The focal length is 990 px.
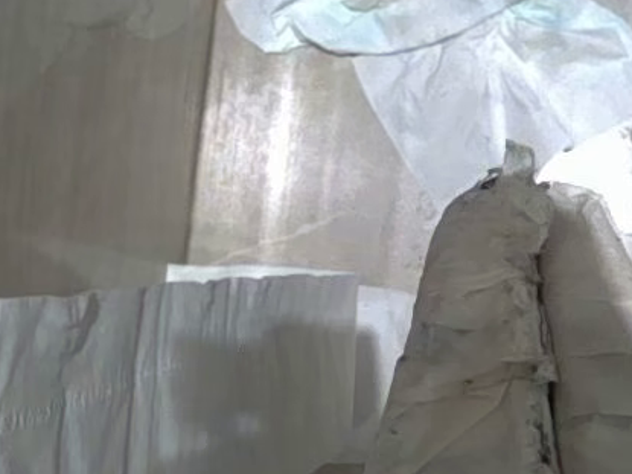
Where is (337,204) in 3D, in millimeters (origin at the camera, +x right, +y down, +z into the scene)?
(15, -20, 632)

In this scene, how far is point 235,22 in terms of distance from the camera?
0.64 meters

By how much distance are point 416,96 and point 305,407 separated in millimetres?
231

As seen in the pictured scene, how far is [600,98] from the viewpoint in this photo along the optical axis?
24.15 inches

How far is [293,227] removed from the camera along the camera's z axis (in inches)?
24.97

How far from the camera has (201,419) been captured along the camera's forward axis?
0.32 metres

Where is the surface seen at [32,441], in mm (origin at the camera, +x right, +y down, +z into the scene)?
(-56, 41, 204)

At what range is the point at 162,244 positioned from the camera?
1.959 feet

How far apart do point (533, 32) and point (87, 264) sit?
31.1cm

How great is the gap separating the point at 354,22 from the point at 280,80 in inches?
2.35

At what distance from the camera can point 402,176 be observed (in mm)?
628

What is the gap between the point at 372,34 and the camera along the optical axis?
62.2 cm

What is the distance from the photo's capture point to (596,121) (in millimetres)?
613

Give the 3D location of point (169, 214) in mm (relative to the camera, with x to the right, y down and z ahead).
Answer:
(-85, -13, 604)

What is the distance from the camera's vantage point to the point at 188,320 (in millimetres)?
306
